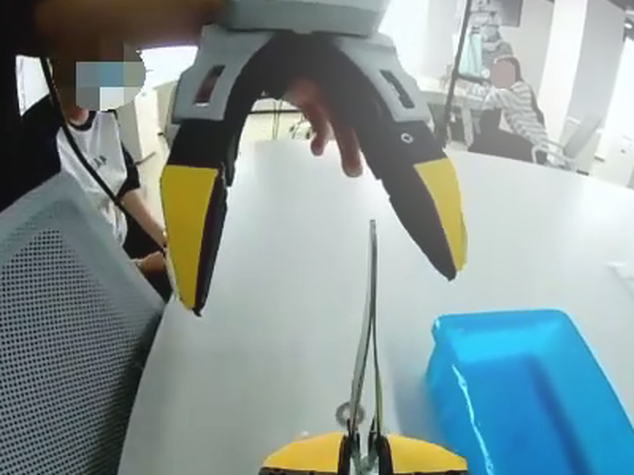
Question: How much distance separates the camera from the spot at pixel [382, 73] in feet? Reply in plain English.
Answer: The camera depth at the spot at pixel [382, 73] is 0.5 feet.

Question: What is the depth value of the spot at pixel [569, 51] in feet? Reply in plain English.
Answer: From the viewpoint of this photo, the spot at pixel [569, 51] is 8.7 feet away.

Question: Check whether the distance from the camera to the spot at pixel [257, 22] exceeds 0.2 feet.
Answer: Yep

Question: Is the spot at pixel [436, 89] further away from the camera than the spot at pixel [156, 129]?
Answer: Nope

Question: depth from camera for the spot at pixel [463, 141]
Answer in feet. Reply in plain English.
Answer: In this image, the depth of the spot at pixel [463, 141] is roughly 7.1 feet.

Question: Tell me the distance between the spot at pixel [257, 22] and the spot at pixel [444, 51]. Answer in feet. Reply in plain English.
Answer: From the spot at pixel [257, 22] to the spot at pixel [444, 51] it is 13.4 feet.

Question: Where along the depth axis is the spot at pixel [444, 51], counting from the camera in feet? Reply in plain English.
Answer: The range from the camera to the spot at pixel [444, 51] is 10.9 feet.

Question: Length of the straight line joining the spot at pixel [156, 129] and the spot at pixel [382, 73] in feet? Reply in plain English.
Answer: The Euclidean distance from the spot at pixel [156, 129] to the spot at pixel [382, 73] measures 12.2 feet.

